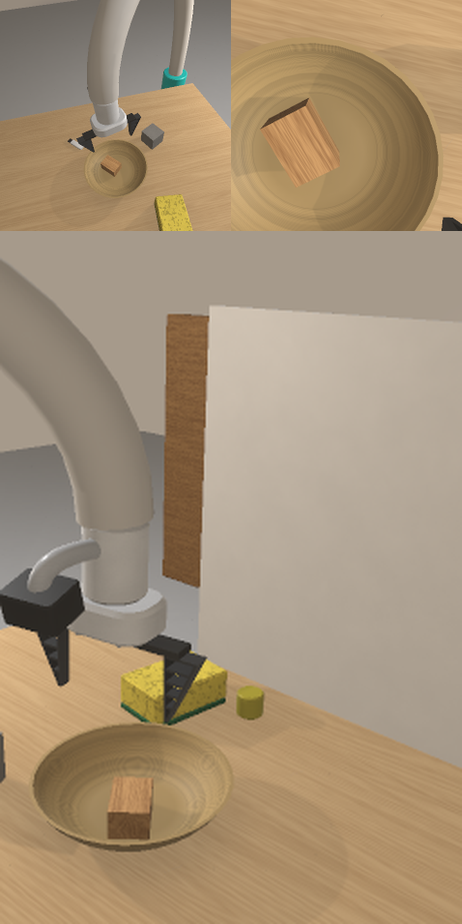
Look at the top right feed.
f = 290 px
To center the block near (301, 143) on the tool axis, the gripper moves 1.4 cm left and 0.1 cm up.
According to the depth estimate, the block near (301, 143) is 17.5 cm from the camera.
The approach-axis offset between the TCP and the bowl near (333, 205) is 10.5 cm.
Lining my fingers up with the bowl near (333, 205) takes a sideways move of 0.4 cm right.
